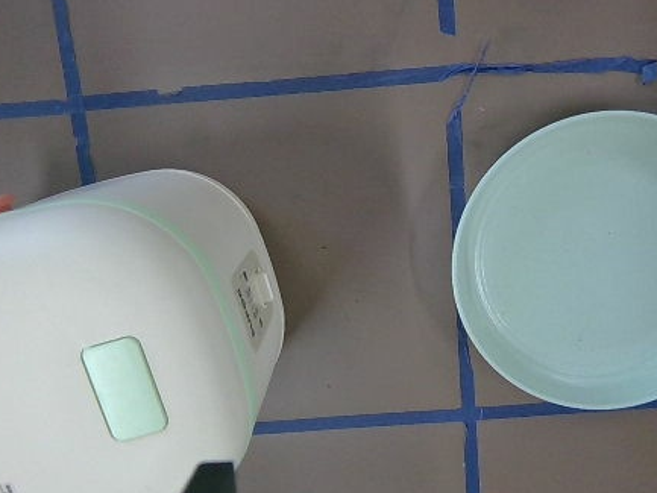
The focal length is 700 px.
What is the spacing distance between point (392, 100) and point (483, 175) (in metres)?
0.08

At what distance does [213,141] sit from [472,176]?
0.17 meters

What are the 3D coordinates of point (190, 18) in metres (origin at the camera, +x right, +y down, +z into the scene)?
(-0.087, -0.145, 0.450)

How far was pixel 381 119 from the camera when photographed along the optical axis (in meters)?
0.45

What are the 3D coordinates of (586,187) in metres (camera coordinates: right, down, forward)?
(0.167, -0.038, 0.441)

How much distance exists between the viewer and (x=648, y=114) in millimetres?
413

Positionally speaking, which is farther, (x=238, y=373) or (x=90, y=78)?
(x=90, y=78)

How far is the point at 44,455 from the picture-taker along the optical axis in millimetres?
322

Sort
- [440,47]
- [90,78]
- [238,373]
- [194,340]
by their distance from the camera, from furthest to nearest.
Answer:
[90,78] > [440,47] > [238,373] > [194,340]

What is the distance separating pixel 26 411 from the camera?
318mm

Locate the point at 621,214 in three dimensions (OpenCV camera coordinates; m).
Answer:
(0.192, -0.021, 0.443)

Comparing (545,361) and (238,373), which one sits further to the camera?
(545,361)

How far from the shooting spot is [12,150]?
19.10 inches

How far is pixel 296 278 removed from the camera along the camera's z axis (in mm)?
487

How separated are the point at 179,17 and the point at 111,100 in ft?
0.23

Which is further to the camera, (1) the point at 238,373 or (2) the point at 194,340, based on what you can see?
(1) the point at 238,373

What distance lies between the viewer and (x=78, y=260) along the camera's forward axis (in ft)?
1.00

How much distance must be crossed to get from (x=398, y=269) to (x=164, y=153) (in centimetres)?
17.3

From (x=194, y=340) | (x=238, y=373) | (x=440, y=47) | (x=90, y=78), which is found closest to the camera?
(x=194, y=340)

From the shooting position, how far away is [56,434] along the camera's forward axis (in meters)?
0.32

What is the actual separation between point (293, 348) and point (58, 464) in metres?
0.20

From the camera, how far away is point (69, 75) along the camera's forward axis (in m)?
0.47

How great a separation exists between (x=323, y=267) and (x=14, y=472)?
223 millimetres
